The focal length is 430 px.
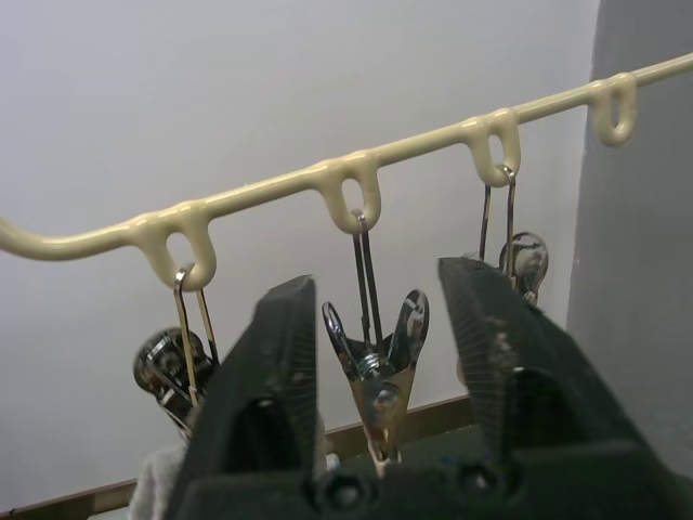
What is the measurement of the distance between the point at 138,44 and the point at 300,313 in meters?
0.685

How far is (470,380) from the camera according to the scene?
0.078m

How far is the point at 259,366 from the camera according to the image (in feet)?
0.242

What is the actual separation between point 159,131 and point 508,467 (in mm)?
718

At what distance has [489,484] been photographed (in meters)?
0.054

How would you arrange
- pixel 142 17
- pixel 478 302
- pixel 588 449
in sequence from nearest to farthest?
pixel 588 449
pixel 478 302
pixel 142 17

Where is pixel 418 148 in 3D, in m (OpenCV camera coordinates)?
(0.021, -0.034, 0.130)

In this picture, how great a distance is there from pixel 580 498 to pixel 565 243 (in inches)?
35.08

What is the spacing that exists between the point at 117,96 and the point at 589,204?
814mm

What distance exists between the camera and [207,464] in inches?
2.58

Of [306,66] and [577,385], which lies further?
[306,66]

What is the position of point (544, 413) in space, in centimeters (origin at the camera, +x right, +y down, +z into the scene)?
(3.2, 2.5, 6.9)

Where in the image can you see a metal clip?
[377, 375]

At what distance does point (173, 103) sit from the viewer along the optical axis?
651 mm

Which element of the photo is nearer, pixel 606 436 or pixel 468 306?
pixel 606 436

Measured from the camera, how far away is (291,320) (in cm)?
8.6

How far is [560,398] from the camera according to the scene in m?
0.067

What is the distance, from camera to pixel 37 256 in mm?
104
